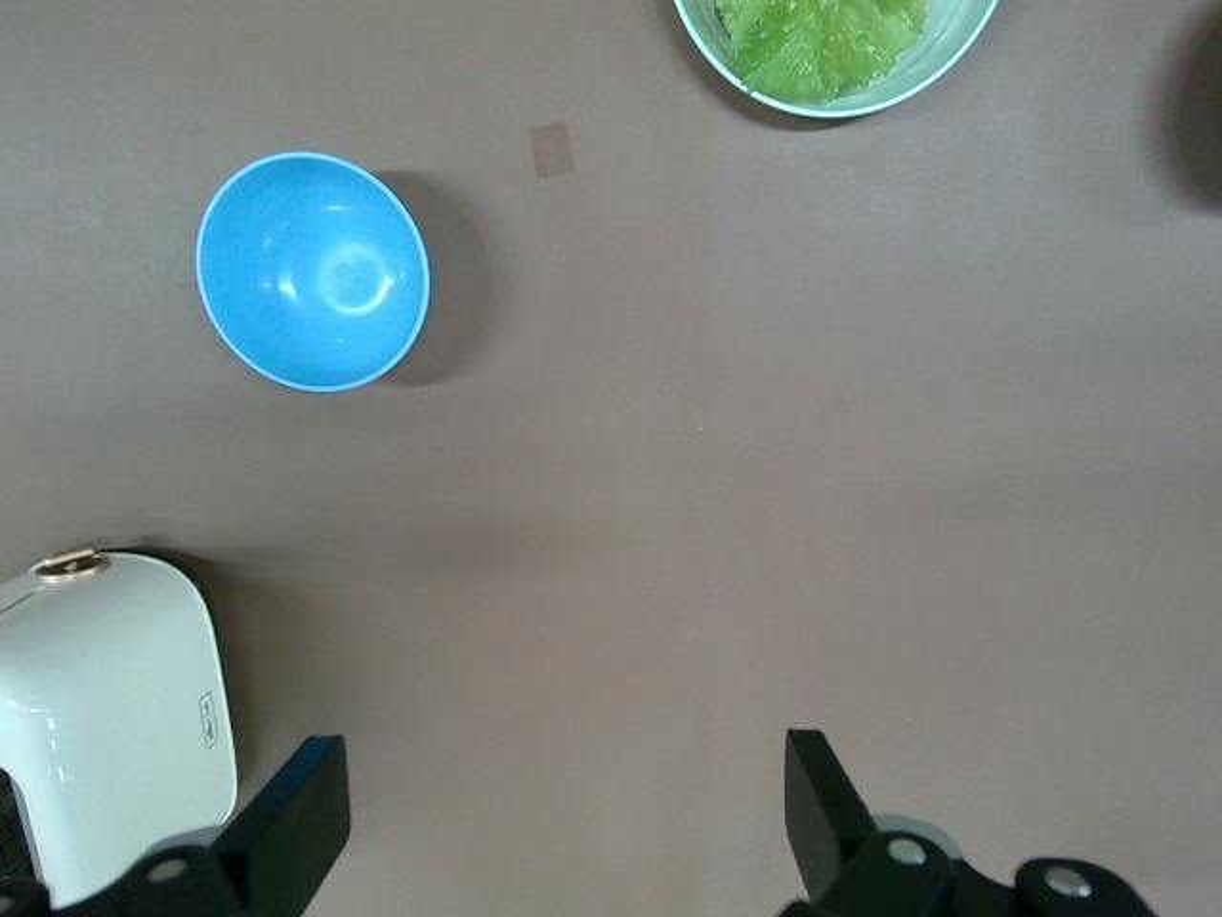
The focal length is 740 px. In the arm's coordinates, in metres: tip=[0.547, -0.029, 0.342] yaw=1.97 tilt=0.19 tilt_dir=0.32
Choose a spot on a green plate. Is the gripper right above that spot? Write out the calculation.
Green plate: at (955, 46)
Spot straight below the gripper: (608, 418)
Error right in the picture ≈ 0.202 m
Error up in the picture ≈ 0.217 m
Picture right, in the arm's axes = (cos(yaw), sin(yaw)) = (cos(1.97), sin(1.97)) = (-0.389, 0.921)
Picture up, in the arm's axes = (-sin(yaw), cos(yaw)) = (-0.921, -0.389)
Move = error right × picture right + error up × picture up = 0.202 × (-0.389, 0.921) + 0.217 × (-0.921, -0.389) = (-0.278, 0.102) m
Goal = tip + move = (0.547, -0.029) + (-0.278, 0.102) = (0.269, 0.073) m
Length of the move = √((-0.278)² + 0.102²) = 0.296 m
Lined up (within 0.02 m)? 0.296 ≥ 0.02, so no
